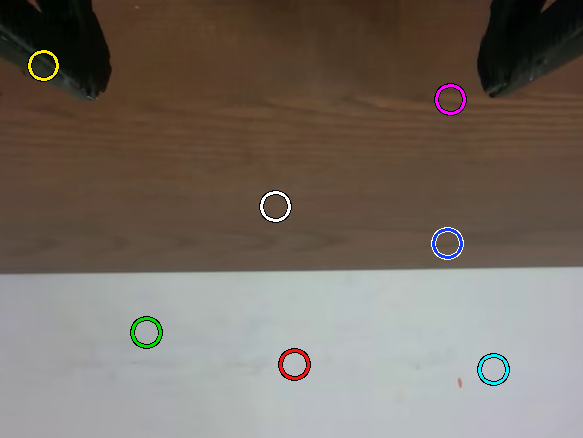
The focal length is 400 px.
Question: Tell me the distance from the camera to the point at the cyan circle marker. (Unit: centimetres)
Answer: around 54.0 centimeters

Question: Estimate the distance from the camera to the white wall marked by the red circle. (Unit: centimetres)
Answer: around 55.9 centimeters

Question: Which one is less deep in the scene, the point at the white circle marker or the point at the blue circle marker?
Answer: the point at the white circle marker

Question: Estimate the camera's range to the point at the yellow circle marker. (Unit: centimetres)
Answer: around 7.5 centimeters

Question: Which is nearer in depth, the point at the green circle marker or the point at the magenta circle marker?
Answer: the point at the magenta circle marker

